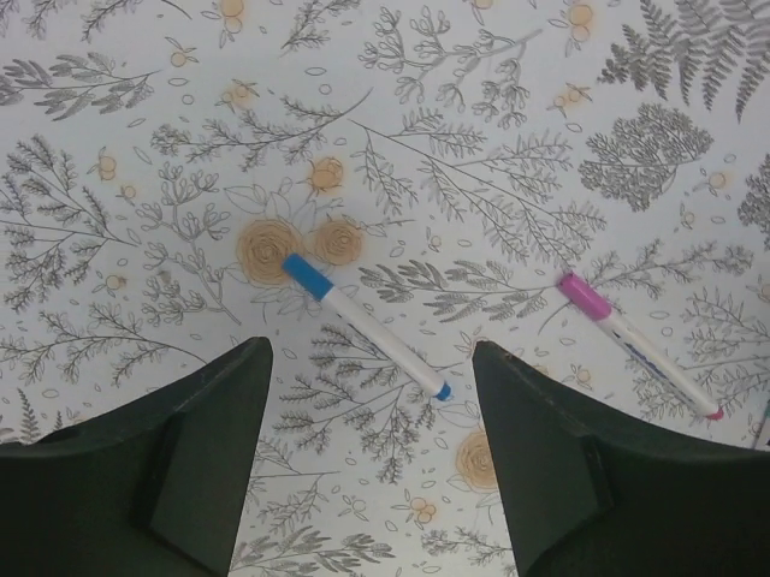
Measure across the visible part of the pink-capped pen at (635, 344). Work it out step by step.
Real span ≈ 12.4 cm
Endpoints: (563, 278), (718, 419)
Span in the image = √((718 - 563)² + (419 - 278)²) = 210 px
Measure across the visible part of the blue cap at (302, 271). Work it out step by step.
Real span ≈ 3.1 cm
Endpoints: (286, 257), (327, 293)
Span in the image = √((327 - 286)² + (293 - 257)²) = 55 px
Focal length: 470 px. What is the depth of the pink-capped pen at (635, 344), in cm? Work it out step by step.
Depth = focal length × real span / span in the image = 470 × 12.4 / 210 = 27.8 cm
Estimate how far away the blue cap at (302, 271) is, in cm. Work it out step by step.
Depth = focal length × real span / span in the image = 470 × 3.1 / 55 = 26.5 cm
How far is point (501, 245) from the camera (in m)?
0.274
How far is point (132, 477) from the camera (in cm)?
6.7
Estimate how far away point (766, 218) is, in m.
0.268
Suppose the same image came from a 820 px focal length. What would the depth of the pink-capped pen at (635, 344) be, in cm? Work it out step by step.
Depth = focal length × real span / span in the image = 820 × 12.4 / 210 = 48.4 cm
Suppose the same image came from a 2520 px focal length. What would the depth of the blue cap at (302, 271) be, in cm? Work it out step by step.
Depth = focal length × real span / span in the image = 2520 × 3.1 / 55 = 142.0 cm
